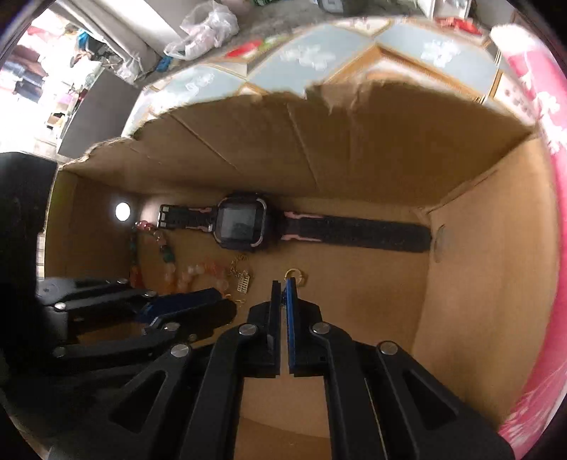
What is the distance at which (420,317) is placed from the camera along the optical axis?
14.3 centimetres

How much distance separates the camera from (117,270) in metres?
0.205

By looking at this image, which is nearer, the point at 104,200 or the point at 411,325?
the point at 411,325

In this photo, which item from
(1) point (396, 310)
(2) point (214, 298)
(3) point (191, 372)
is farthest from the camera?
(1) point (396, 310)

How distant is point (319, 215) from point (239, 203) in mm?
64

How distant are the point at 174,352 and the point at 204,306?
5.2 centimetres

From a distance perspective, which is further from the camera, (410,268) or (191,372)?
(410,268)

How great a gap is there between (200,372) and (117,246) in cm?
21.9

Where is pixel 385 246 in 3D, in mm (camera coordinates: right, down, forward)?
(81, 8, 156)

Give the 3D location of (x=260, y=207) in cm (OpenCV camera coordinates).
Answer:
(-1.6, -2.2, 16.7)

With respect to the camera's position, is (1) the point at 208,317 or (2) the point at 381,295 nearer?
(1) the point at 208,317

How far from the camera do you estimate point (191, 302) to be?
117 millimetres

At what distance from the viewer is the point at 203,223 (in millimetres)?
194

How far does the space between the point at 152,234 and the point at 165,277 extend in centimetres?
5.0

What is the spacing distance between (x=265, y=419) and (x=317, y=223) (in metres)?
0.204

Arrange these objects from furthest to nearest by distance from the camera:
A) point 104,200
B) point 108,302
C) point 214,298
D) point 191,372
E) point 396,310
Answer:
point 104,200 → point 396,310 → point 214,298 → point 108,302 → point 191,372

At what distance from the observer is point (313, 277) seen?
0.563 feet

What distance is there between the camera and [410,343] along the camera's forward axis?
0.142 m

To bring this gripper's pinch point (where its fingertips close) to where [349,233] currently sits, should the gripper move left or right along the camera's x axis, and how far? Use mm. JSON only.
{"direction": "right", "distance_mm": 52}

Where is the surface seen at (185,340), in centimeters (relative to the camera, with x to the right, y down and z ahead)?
(-4.7, 5.1, 9.0)

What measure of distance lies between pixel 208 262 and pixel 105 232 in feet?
0.441

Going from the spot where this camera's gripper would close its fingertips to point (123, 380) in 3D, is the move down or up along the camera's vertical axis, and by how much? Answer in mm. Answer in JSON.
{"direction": "down", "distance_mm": 18}

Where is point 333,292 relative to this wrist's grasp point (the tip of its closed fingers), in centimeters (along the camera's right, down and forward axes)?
(4.0, 0.8, 3.7)

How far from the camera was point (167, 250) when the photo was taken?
208 millimetres

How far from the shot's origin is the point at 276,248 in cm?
18.2

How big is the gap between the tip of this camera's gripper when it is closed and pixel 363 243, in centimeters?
7.7

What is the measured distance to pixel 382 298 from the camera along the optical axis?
6.09 inches
